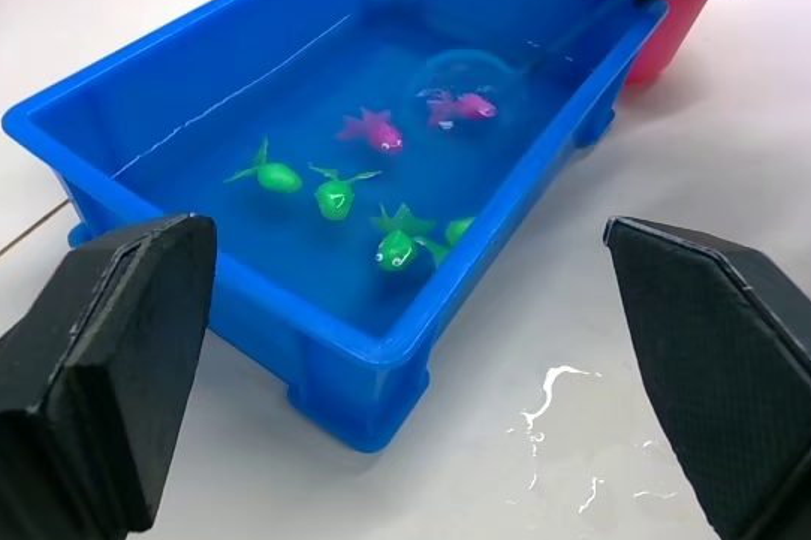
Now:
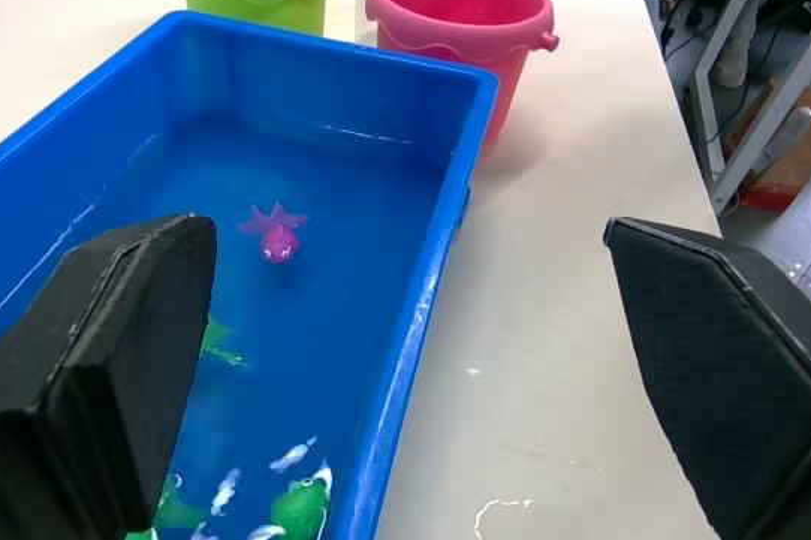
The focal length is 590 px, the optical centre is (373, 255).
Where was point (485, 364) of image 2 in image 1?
[586, 261]
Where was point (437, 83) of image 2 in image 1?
[608, 5]
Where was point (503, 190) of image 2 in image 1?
[650, 123]
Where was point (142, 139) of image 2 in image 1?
[338, 18]
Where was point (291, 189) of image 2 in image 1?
[452, 83]
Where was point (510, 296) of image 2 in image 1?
hidden
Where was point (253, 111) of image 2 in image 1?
[435, 9]
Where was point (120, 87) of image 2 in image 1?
out of view
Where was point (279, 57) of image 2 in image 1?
out of view
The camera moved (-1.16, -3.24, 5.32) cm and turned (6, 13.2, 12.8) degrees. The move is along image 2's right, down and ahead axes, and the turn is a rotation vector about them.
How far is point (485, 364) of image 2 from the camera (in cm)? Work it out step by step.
Same point in image 1: (586, 261)
Lens distortion: small
Without the rotation = (586, 261) rotated by (-6, -13.2, -12.8) degrees = (446, 290)
Disparity in y = 290 - 364 = -74 px
Pixels from centre = 290 - 255 = 35 px
Depth = (focal length * move down - pixels from centre * move ahead) / disparity = (590 * (-3.24) - 35 * 5.32) / (-74) = (-1911.6 - 186.2) / (-74) = -2097.8 / (-74) = 28.3 cm
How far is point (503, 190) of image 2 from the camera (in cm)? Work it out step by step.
Same point in image 1: (650, 123)
Lens distortion: small
Without the rotation = (650, 123) rotated by (-6, -13.2, -12.8) degrees = (469, 155)
Disparity in y = 155 - 190 = -35 px
Pixels from centre = 155 - 255 = -100 px
Depth = (focal length * move down - pixels from centre * move ahead) / disparity = (590 * (-3.24) - (-100) * 5.32) / (-35) = (-1911.6 - (-532)) / (-35) = -1379.6 / (-35) = 39.4 cm
